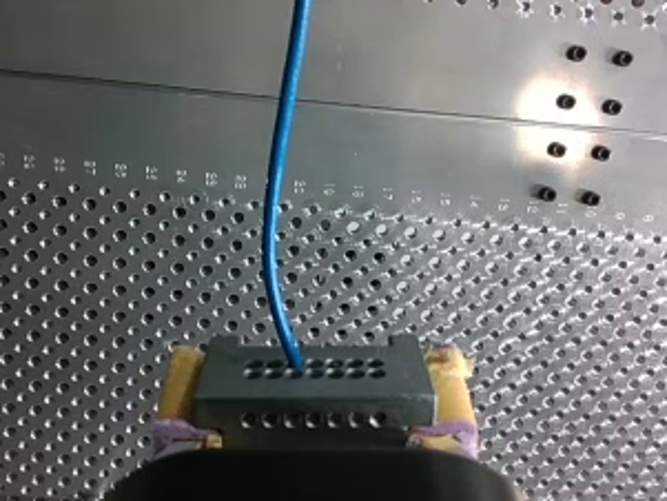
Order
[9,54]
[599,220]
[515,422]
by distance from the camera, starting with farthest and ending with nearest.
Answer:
[515,422]
[599,220]
[9,54]

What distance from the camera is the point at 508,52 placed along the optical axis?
43.4 centimetres

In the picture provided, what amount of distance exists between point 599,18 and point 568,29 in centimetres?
2.0

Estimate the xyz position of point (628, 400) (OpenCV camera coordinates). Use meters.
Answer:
(0.221, 0.113, 0.508)

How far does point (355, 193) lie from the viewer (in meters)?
0.455

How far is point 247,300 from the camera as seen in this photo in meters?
0.472

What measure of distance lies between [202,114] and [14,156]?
128 mm

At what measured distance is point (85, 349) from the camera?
47.5cm

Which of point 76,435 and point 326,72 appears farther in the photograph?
point 76,435

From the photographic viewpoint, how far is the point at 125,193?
0.447 m

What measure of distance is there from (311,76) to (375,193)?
0.088 meters

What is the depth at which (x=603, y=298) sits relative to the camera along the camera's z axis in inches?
19.08

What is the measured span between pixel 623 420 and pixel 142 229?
1.257 feet

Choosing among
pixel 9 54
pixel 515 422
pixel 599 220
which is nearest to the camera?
pixel 9 54

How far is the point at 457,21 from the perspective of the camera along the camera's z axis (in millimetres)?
428

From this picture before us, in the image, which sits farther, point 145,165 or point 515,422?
point 515,422

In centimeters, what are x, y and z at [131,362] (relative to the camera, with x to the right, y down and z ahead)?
(-14.7, 8.2, 48.0)

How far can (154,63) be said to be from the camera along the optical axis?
0.425 meters

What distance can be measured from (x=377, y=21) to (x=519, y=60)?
94mm

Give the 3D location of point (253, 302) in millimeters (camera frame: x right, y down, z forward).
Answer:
(-57, 37, 473)

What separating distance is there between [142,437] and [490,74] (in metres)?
0.360

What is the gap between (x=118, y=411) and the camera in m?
0.490

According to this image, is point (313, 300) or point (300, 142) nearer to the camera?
point (300, 142)
